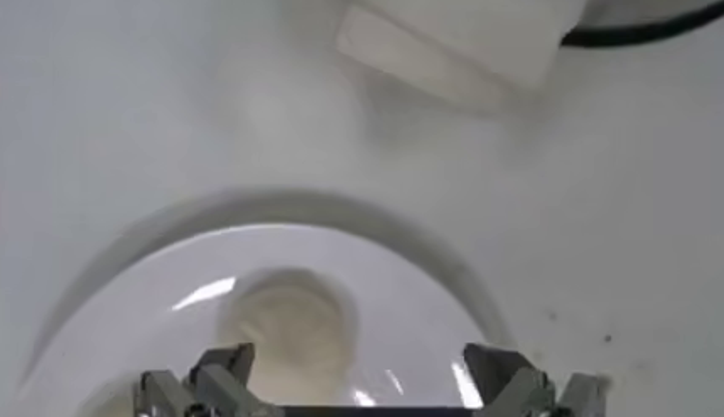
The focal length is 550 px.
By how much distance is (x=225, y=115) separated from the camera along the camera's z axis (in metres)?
0.347

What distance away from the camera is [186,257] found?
1.027 feet

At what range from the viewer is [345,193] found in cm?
35.5

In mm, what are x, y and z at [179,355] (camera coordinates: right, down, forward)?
(-108, 87, 320)

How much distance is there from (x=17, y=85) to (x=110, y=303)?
0.488ft

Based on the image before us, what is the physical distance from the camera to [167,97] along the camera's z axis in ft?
1.125

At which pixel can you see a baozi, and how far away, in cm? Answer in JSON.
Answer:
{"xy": [282, 333], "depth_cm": 33.1}

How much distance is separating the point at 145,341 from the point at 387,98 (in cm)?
21.2

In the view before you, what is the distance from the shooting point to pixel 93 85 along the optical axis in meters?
0.336

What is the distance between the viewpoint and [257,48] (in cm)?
35.5

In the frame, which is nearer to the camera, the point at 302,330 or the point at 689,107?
the point at 302,330

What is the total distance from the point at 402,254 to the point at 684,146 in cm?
21.6

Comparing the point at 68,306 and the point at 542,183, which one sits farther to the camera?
the point at 542,183

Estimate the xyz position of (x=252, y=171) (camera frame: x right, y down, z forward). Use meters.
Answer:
(-0.069, -0.023, 0.347)

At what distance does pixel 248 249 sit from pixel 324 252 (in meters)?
0.045

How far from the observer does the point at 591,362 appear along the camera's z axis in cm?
37.2

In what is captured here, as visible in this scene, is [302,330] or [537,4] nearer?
[537,4]

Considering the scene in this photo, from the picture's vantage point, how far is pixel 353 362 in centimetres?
33.9
